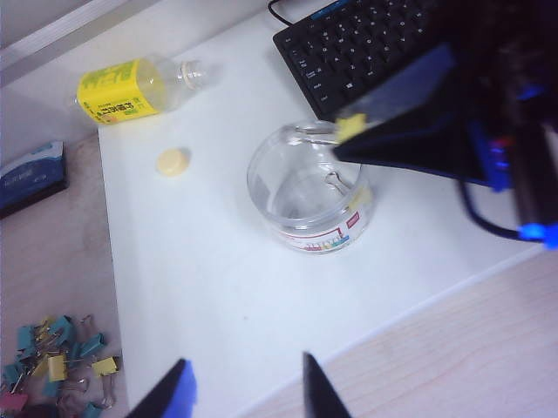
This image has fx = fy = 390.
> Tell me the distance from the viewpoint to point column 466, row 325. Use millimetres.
345 millimetres.
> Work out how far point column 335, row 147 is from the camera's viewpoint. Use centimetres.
22.5 centimetres.
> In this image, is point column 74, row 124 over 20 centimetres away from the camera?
Yes.
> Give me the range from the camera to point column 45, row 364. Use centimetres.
43.2 centimetres.
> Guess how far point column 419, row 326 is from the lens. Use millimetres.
357 millimetres.
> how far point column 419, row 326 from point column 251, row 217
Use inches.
7.3 inches.
